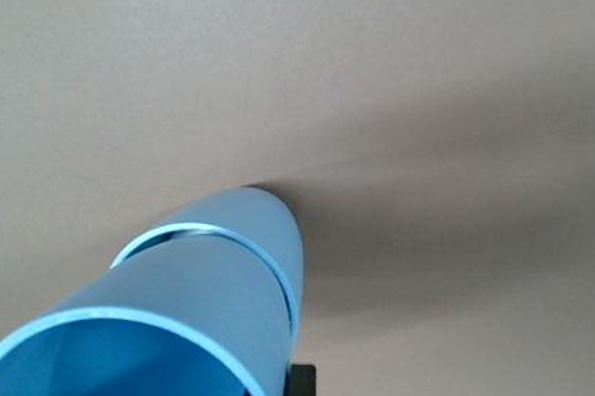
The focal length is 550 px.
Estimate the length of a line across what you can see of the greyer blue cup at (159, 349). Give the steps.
Real size: about 6.8 cm
Endpoints: (10, 334), (289, 363)
Apparent size = sqrt((289 - 10)^2 + (363 - 334)^2) = 281 px
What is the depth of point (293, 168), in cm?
30.5
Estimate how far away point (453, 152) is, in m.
0.295
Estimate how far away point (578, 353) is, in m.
0.324
